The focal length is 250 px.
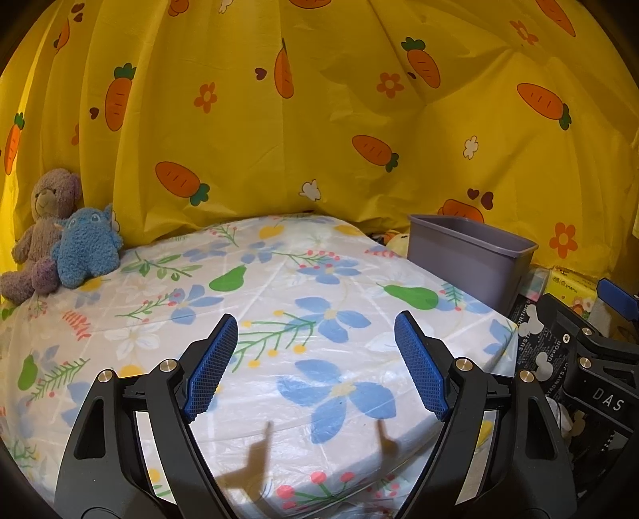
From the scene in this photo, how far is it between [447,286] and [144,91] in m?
0.708

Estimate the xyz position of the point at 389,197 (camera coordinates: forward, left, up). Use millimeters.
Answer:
(750, -236, 185)

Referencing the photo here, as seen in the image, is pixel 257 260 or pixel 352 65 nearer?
pixel 257 260

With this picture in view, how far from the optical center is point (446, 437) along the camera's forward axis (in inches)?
1.73

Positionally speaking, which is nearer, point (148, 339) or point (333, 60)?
point (148, 339)

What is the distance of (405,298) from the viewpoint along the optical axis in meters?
0.328

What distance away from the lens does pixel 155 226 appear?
487 mm

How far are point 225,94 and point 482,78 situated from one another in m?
0.668

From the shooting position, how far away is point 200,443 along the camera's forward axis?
135 mm

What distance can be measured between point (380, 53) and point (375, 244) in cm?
54.3

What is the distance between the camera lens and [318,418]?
16.9 cm

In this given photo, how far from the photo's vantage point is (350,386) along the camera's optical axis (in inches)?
7.88

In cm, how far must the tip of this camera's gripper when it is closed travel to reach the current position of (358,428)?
11.5

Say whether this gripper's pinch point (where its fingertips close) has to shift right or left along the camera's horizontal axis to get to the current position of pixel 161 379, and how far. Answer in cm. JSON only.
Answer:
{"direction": "left", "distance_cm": 5.2}

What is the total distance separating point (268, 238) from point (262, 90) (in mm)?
343

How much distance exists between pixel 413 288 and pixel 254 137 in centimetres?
46.1

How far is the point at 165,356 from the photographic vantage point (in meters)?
0.222

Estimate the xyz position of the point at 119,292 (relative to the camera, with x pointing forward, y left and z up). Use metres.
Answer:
(0.334, 0.360, -0.069)

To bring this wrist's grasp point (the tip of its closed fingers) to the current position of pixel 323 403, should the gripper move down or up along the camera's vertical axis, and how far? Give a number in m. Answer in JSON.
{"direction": "down", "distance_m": 0.095}

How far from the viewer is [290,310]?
311mm

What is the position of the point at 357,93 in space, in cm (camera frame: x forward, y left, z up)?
(59.0, -12.1, 46.8)

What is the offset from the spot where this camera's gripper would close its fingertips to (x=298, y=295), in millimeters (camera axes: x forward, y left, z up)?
(215, 24, -24)

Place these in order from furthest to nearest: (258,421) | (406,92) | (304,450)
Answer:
1. (406,92)
2. (258,421)
3. (304,450)

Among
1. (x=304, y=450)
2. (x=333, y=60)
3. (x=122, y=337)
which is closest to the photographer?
(x=304, y=450)

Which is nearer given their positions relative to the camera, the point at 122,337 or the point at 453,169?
the point at 122,337

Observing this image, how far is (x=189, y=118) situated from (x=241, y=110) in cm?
15.0

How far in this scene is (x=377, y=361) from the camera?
22.7cm
